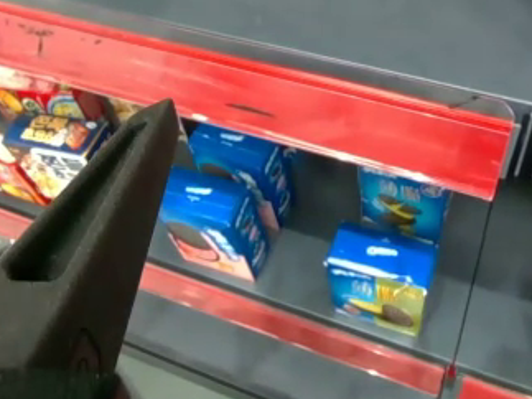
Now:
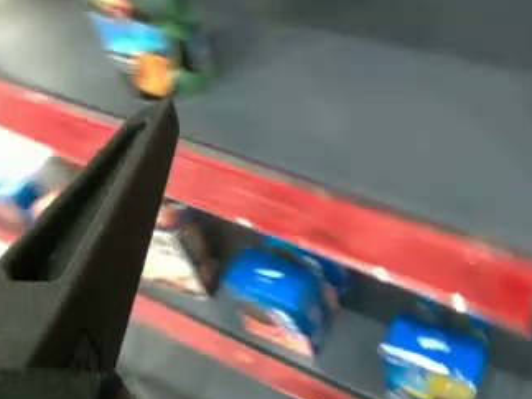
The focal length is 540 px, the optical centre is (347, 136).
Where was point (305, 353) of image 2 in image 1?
[245, 277]
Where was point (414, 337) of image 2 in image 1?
[361, 246]
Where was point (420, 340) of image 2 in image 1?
[368, 249]
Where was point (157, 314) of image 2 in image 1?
hidden
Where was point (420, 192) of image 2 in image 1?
[364, 46]
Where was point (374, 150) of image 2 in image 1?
[307, 5]
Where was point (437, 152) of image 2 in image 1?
[382, 4]
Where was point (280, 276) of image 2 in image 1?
[210, 192]
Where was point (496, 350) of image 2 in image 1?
[446, 258]
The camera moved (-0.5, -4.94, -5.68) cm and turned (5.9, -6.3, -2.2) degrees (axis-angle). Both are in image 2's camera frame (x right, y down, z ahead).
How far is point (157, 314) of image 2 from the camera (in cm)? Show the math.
In image 1: hidden, so can't triangulate
Depth ≈ 76.3 cm
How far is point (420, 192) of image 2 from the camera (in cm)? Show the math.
In image 1: (364, 46)
Lens distortion: small
Without the rotation = (364, 46) rotated by (-5.9, 6.3, 2.2) degrees = (426, 104)
Disparity in y = 104 − 192 = -88 px
Pixels from centre = 104 − 136 = -32 px
Depth = (focal length × move down − pixels from centre × move ahead) ÷ disparity = (540 × (-4.94) − (-32) × (-5.68)) ÷ (-88) = (-2667.6 − 181.76) ÷ (-88) = -2849.36 ÷ (-88) = 32.4 cm
